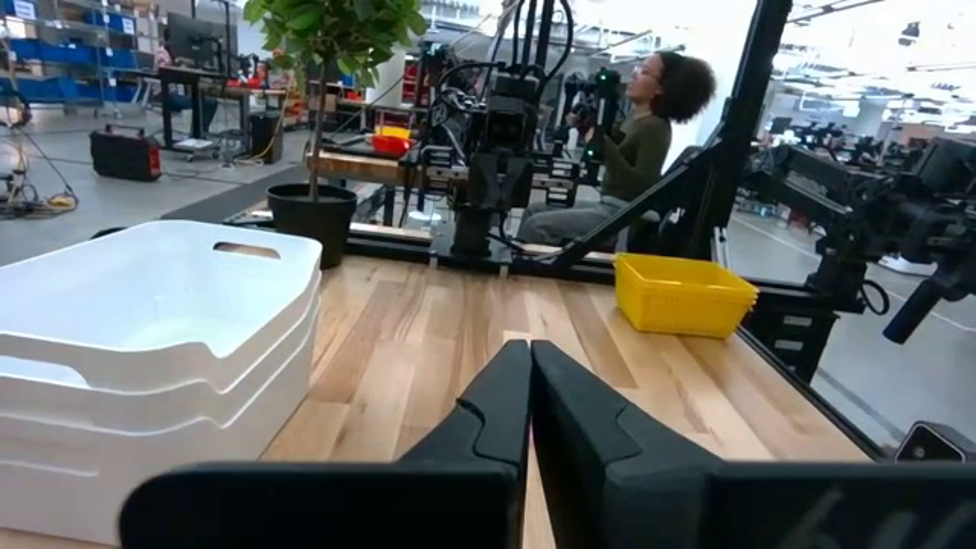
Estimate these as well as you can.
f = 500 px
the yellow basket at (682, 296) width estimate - 17 centimetres
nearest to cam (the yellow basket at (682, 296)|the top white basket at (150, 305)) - The top white basket
